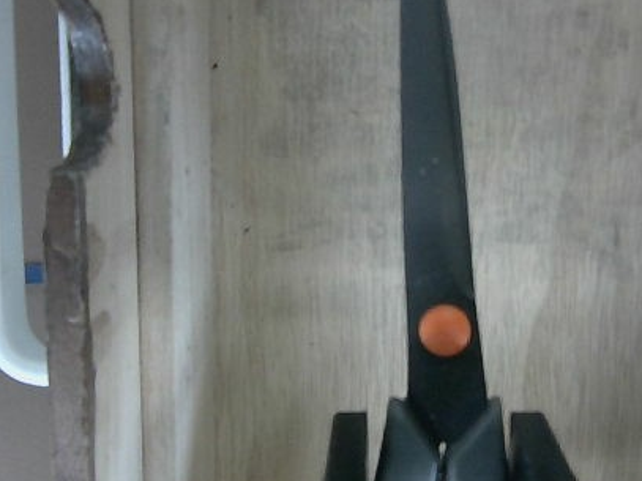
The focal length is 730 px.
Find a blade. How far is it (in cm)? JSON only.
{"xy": [445, 384], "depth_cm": 13.7}
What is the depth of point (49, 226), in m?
0.16
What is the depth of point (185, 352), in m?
0.20
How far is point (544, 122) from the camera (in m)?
0.21
